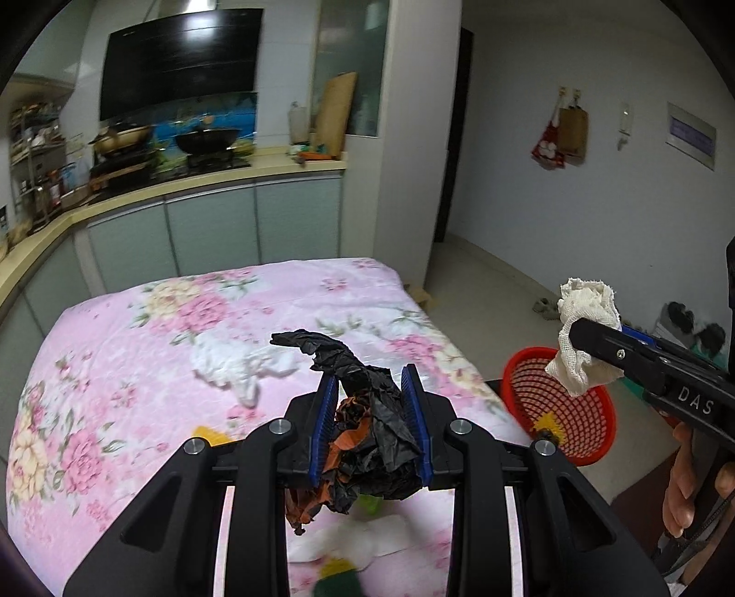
depth at the spot at (222, 206): 0.9 meters
the spot at (556, 179) camera depth: 1.5 meters
the spot at (454, 182) to the spot at (409, 207) straight line: 1.5 meters
